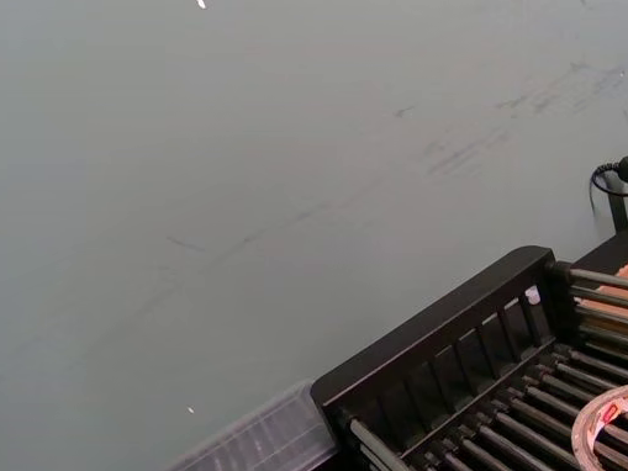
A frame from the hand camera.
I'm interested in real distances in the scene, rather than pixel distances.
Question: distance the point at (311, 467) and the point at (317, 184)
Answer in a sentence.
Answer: The point at (311, 467) and the point at (317, 184) are 0.244 m apart.

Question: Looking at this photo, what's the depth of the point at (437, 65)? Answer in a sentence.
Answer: Relative to the camera, the point at (437, 65) sits at a depth of 0.471 m.

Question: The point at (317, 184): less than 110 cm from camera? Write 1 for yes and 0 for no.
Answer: 1

